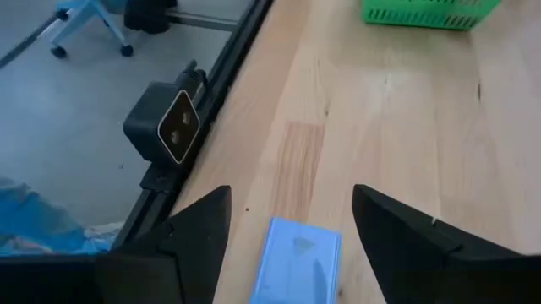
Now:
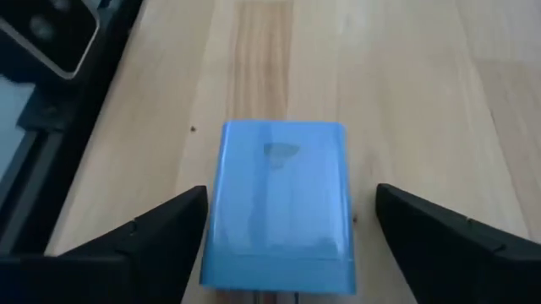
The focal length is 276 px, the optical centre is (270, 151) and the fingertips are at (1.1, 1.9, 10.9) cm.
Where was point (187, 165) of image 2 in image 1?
[240, 235]
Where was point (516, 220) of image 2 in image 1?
out of view
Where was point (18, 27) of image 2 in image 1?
[162, 136]
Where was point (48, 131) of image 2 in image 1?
[157, 191]
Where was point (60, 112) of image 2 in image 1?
[167, 182]
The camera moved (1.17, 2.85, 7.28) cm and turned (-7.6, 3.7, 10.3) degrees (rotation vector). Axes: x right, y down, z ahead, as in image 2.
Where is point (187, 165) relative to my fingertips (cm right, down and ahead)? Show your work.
Same point in image 1: (240, 235)
Lens distortion: small
Corrected for the turn = (240, 235) rotated by (7.6, -3.7, -10.3) degrees = (235, 202)
Disparity in x = 235 − 187 = 48 px
Pixels from centre = 235 − 270 = -35 px
Depth = (focal length × move right − pixels from centre × move ahead) / disparity = (276 × 1.17 − (-35) × 7.28) / 48 = (322.92 − (-254.8)) / 48 = 577.72 / 48 = 12.0 cm
Right of the camera = (x − centre x) × depth / focal length = (187 − 270) × 12.0 / 276 = -3.6 cm
Down from the camera = (y − centre y) × depth / focal length = (165 − 151) × 12.0 / 276 = 0.6 cm
From the fingertips = (right, down, depth) − fingertips = (-3.6, 0.6, 12.0) − (1.1, 1.9, 10.9) = (-4.7, -1.3, 1.1) cm
Between the fingers? maybe
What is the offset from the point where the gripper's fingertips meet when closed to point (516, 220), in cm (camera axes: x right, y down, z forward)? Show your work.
Same point in image 1: out of view, so can't triangulate
Estimated depth ≈ 10.4 cm
Right of the camera ≈ 9.4 cm
Down from the camera ≈ 2.7 cm
From the fingertips = (right, down, depth) − fingertips = (9.4, 2.7, 10.4) − (1.1, 1.9, 10.9) = (8.3, 0.8, -0.5) cm
Between the fingers? no
